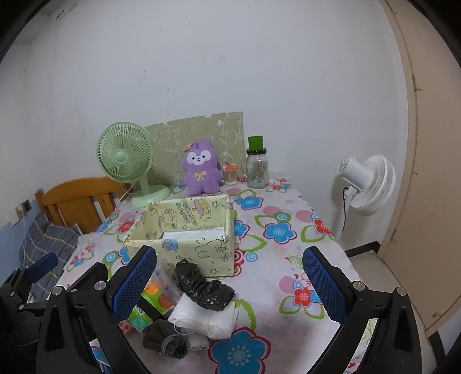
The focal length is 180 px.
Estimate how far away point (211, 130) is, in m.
0.686
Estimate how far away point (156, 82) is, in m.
0.578
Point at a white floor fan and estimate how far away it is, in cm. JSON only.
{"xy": [372, 179], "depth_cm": 56.4}
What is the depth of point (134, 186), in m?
0.770
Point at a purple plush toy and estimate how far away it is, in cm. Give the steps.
Position in the image: (204, 175)
Opposite edges: (183, 169), (217, 165)
Apparent span = sqrt((217 - 183)^2 + (169 - 165)^2) = 34 px
True span: about 12.7 cm
Distance from the camera = focal length * true span / apparent span = 180 * 12.7 / 34 = 67.2 cm
